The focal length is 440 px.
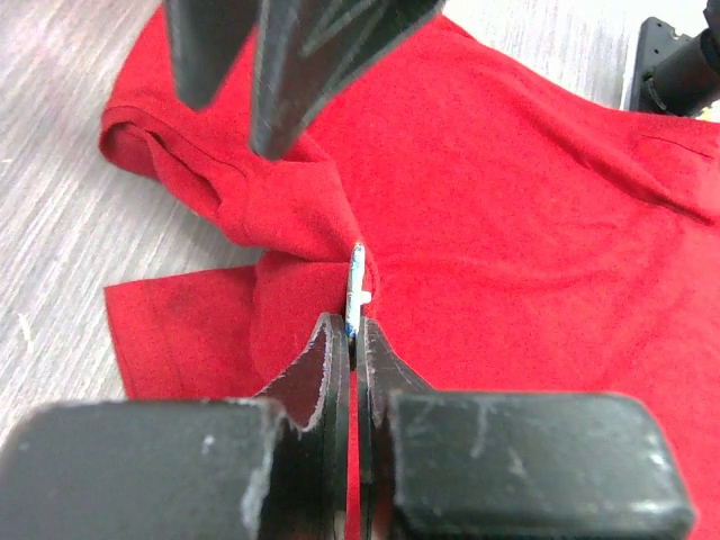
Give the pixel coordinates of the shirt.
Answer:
(506, 225)

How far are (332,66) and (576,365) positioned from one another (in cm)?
30.6

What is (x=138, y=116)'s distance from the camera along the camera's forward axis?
11.83 inches

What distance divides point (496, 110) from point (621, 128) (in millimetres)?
130

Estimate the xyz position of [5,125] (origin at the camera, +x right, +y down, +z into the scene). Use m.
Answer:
(-0.230, -0.095, 0.282)

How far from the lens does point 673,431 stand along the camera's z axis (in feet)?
1.156

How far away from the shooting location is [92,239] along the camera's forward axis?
27.8 centimetres

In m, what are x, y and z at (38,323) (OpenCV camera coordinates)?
(-0.190, 0.030, 0.258)

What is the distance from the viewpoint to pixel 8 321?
0.254 meters

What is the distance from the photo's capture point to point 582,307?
0.362 m

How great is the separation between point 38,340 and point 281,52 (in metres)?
0.237

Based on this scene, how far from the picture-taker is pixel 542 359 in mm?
339

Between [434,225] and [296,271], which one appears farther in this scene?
[434,225]

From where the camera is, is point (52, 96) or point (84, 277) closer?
point (84, 277)

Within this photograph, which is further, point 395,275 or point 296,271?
point 395,275

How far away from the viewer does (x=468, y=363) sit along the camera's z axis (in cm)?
32.3

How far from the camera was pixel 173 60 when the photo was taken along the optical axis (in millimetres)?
144

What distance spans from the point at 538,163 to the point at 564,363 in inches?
6.84

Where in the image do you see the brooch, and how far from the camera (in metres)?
[357, 287], 0.131 metres
